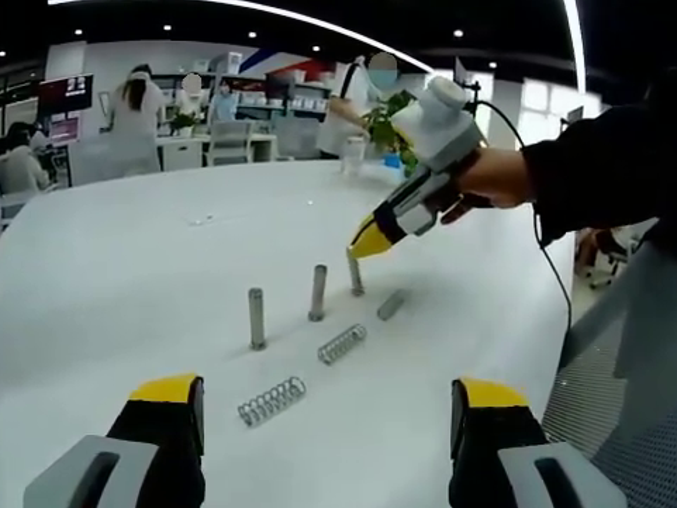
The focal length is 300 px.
the spot at pixel (270, 329) z-depth = 27.4 centimetres
distance from the spot at pixel (489, 118) to the spot at pixel (216, 207) = 536.2 centimetres
deeper of the spot at pixel (255, 106) and the spot at pixel (216, 207) = the spot at pixel (255, 106)
the spot at pixel (418, 458) or the spot at pixel (452, 100) farther away = the spot at pixel (452, 100)
